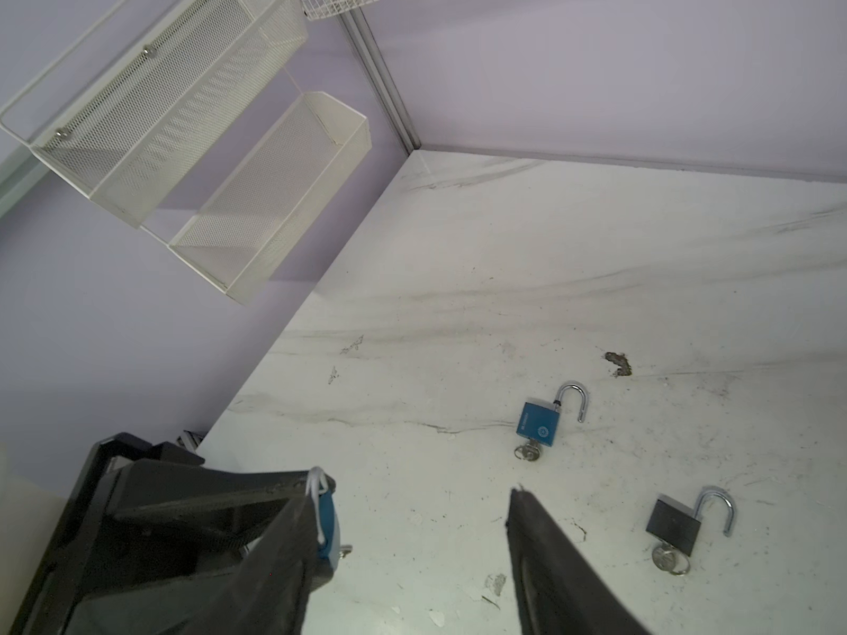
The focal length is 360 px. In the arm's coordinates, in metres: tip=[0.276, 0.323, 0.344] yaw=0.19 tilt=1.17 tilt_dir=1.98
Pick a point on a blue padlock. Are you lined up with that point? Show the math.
Blue padlock: at (538, 419)
Where the gripper would land, going straight down: (563, 569)
Gap right in the image ≈ 0.009 m (measured in the arm's xy plane; from this camera angle, the point appears left of the landing spot)
Gap up in the image ≈ 0.126 m
Image right, in the arm's axes = (cos(yaw), sin(yaw)) = (cos(0.19), sin(0.19)) = (0.982, 0.189)
Image up, in the arm's axes = (-sin(yaw), cos(yaw)) = (-0.189, 0.982)
Move = gap right × image right + gap up × image up = 0.009 × (0.982, 0.189) + 0.126 × (-0.189, 0.982) = (-0.015, 0.125) m
Goal = tip + move = (0.276, 0.323) + (-0.015, 0.125) = (0.261, 0.448) m
Length of the move = √((-0.015)² + 0.125²) = 0.126 m
Lined up (within 0.02 m)? 0.126 ≥ 0.02, so no
